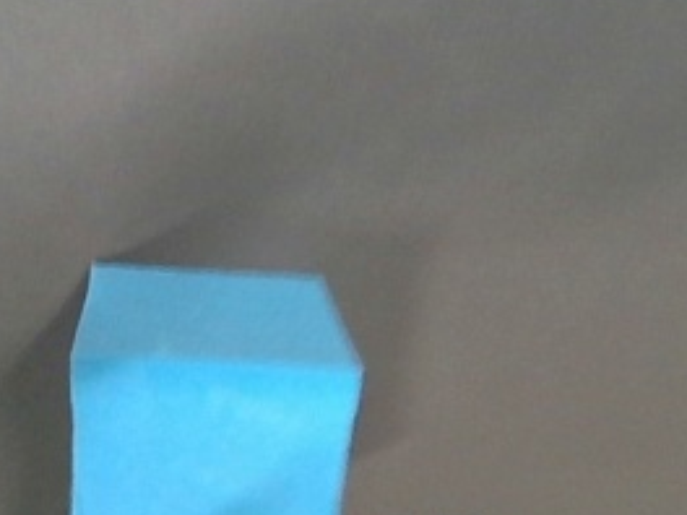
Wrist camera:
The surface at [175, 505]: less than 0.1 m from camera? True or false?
false
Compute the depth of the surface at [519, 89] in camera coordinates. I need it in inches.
10.2 in
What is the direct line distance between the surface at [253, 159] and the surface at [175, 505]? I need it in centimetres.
9.2 cm
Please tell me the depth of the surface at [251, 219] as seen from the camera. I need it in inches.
10.0 in
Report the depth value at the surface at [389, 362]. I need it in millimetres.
273 mm
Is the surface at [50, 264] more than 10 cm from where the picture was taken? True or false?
true
